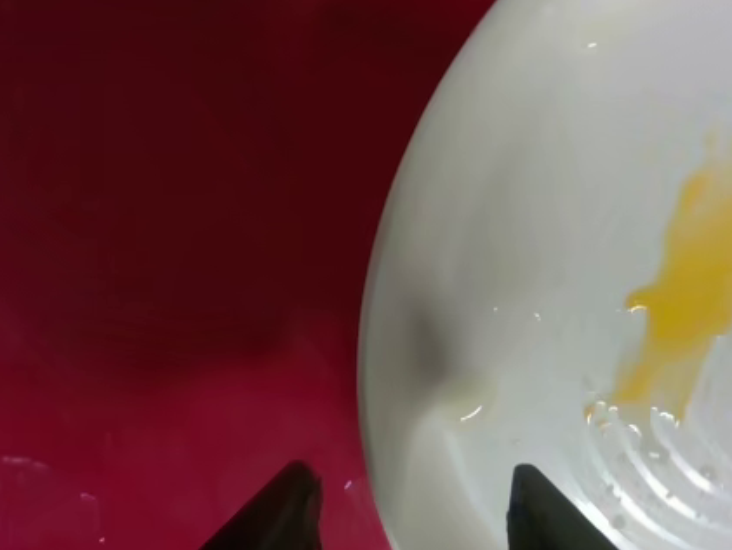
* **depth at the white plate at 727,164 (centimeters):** 10
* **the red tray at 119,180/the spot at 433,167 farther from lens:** red tray at 119,180
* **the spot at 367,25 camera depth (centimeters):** 11
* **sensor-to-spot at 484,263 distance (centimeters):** 10
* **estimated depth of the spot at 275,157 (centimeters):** 12
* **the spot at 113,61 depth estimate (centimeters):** 12
